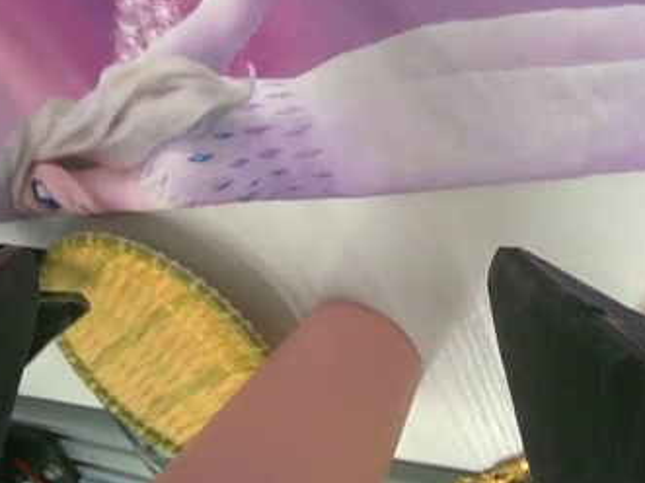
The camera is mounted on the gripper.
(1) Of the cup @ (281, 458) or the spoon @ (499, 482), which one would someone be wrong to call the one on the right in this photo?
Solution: The cup.
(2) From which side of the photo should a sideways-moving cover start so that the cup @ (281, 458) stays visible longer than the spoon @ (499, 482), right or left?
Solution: Right.
